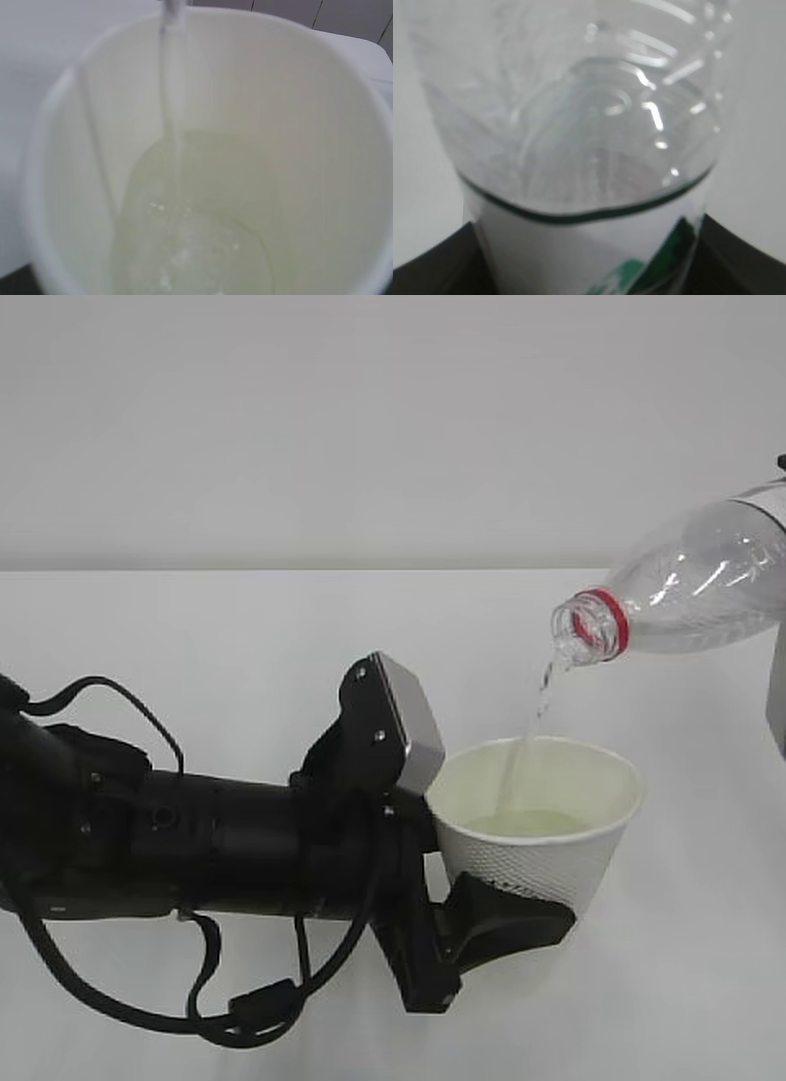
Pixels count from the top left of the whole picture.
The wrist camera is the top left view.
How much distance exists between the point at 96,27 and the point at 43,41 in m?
0.069

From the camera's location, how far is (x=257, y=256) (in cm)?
13.7

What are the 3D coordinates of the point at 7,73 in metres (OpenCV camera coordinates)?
(-0.181, -0.061, 0.292)

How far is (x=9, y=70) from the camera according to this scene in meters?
0.296

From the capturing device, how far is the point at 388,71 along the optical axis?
0.373 metres

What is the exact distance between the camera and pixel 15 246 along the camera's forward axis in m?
0.171

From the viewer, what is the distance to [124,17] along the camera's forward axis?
0.417m

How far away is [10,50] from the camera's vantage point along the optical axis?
32.1 centimetres

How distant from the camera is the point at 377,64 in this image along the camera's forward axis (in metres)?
0.384

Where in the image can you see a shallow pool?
(196, 240)

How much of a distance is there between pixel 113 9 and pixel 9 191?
0.317 metres

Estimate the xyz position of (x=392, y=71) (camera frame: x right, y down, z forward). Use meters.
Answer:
(0.240, -0.080, 0.374)

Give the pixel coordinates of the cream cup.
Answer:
[319, 123]

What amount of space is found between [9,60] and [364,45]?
0.438 m

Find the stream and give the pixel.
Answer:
(173, 80)

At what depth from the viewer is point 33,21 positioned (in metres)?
0.376

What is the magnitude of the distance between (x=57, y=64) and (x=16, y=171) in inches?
5.65
